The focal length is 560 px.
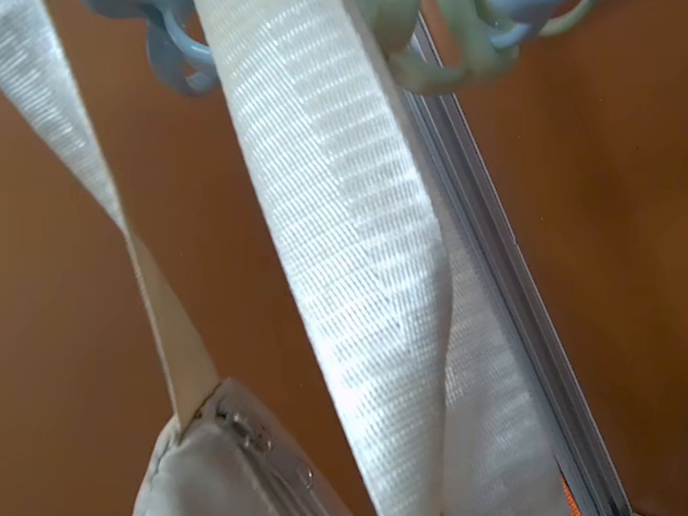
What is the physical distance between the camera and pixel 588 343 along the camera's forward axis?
0.536m

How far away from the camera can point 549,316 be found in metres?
0.572

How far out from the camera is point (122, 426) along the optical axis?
0.474 m

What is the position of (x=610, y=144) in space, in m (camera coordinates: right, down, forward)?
(0.205, -0.081, 0.410)

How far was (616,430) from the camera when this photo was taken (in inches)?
21.86

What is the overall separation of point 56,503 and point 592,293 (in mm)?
478

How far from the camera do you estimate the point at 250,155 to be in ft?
0.317

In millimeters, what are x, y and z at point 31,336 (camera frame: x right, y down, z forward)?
(-232, 58, 459)

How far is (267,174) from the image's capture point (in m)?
0.094

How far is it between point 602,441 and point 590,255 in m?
0.233

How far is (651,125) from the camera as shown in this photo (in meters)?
0.373

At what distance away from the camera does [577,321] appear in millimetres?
534

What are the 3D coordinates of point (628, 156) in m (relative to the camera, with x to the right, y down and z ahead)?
(0.215, -0.071, 0.400)

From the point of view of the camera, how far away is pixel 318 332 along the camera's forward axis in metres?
0.088
